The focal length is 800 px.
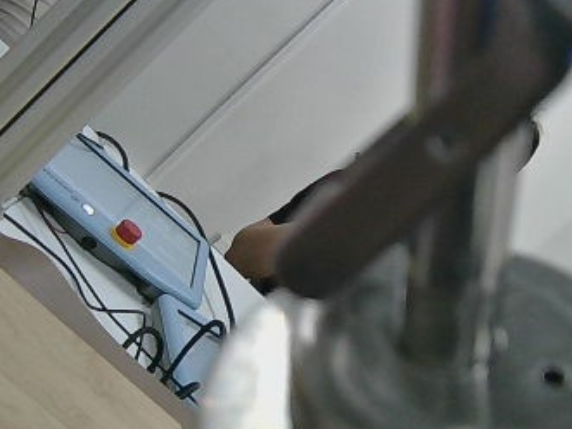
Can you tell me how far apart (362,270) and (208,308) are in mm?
947

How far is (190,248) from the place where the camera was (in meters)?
1.090

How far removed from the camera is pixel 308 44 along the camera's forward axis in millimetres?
2416

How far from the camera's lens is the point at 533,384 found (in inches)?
5.38

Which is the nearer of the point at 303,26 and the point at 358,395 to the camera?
the point at 358,395

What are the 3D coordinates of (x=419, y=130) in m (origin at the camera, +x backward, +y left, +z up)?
(-0.119, -0.020, 0.013)

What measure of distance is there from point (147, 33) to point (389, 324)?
390 millimetres

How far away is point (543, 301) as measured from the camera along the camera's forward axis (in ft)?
0.498

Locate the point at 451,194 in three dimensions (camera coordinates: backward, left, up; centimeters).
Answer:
(-12.1, -2.5, 0.3)

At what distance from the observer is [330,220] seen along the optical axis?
0.123m

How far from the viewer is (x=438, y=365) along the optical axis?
0.455ft

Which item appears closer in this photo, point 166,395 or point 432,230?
point 432,230

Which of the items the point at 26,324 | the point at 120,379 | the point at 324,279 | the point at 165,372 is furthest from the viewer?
the point at 165,372

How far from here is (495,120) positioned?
116 mm

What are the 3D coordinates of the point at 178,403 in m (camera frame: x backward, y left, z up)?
(-0.583, 0.078, -0.138)

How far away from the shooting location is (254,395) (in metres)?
0.151

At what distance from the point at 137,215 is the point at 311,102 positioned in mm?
1496

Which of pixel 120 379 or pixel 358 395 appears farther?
pixel 120 379

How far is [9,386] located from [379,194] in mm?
350

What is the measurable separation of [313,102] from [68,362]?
2.042 m

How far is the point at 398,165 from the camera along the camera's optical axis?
120mm

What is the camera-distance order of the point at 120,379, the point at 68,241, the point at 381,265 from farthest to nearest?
1. the point at 68,241
2. the point at 120,379
3. the point at 381,265

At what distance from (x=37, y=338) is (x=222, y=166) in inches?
80.79
